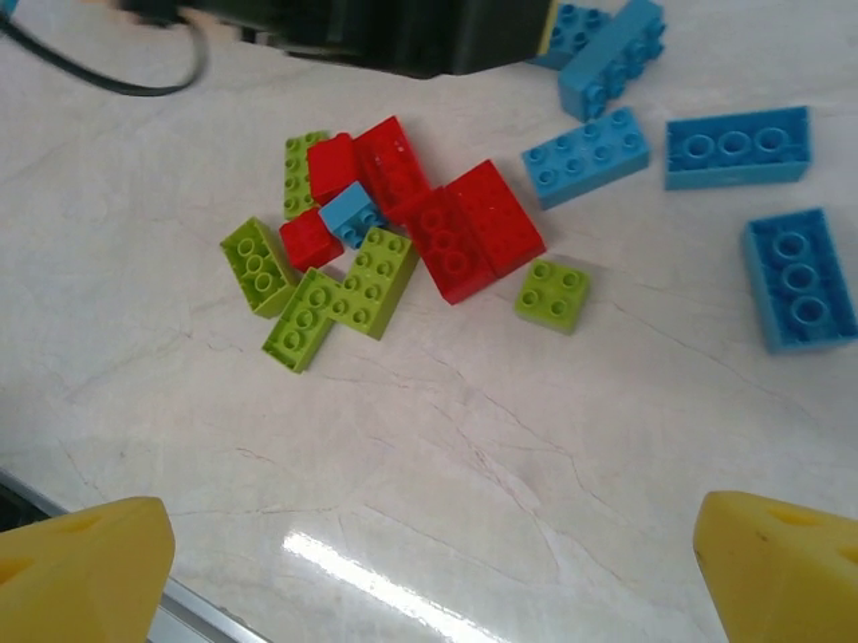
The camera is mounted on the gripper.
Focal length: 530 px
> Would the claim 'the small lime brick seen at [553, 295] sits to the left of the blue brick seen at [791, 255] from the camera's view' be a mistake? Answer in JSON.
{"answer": "no"}
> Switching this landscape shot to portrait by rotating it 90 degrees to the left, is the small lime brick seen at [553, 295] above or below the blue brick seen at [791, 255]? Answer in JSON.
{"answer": "below"}
